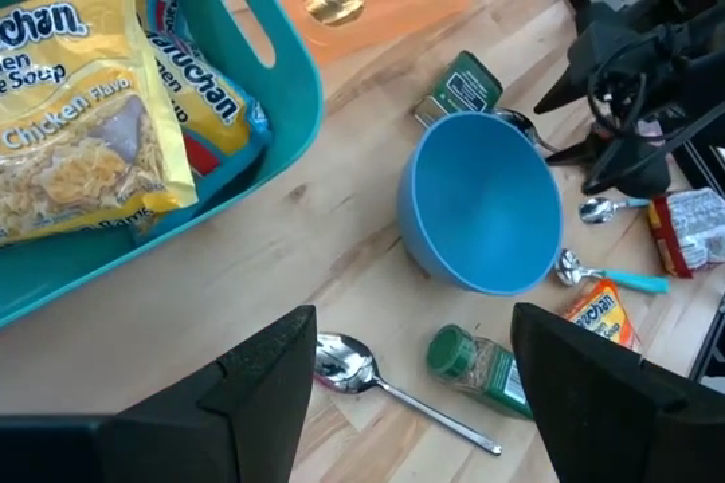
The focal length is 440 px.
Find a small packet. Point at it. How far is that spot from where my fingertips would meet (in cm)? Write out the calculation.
Where the fingertips would meet: pixel (417, 321), depth ≈ 11.0 cm
Small packet: pixel (688, 213), depth ≈ 52.5 cm
Ahead = object depth − fingertip depth = 52.5 − 11.0 = 41.5 cm
Right of the fingertips ≈ 37.0 cm
Down from the fingertips ≈ -5.8 cm
Distance = √(ahead² + right² + down²) = √(41.5² + 37.0² + (-5.8)²) = 55.9 cm
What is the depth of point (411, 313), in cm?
36.9
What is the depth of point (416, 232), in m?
0.31
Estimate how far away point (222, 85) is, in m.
0.27
